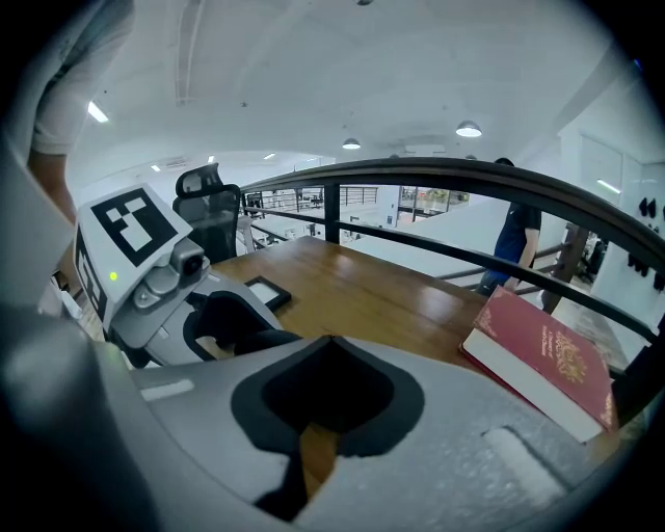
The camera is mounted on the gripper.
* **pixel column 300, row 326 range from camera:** 237 mm
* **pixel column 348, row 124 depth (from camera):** 3544 mm
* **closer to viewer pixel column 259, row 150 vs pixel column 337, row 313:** Pixel column 337, row 313
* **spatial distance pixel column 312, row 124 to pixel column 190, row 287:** 4814 mm
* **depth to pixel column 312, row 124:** 3307 mm
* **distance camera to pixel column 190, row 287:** 107 mm
